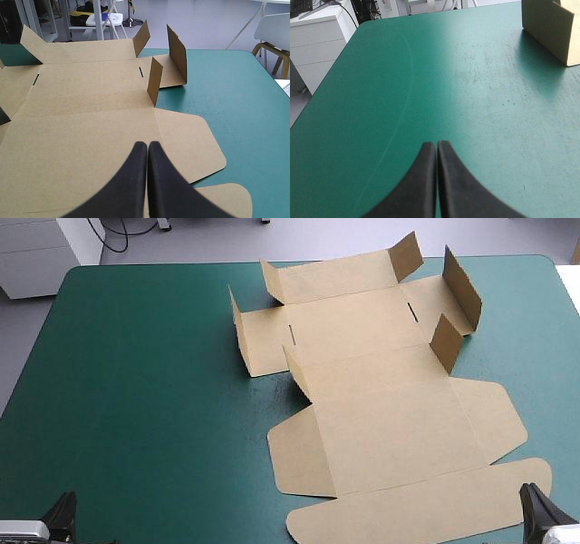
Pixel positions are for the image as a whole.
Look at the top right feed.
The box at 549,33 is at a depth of 18.2 inches.
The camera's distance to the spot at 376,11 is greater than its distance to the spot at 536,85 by 74.5 inches.
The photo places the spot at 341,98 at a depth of 18.2 inches.
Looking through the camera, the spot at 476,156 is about 12.8 inches away.
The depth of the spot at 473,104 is 15.7 inches.
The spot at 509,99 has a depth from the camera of 15.6 inches.
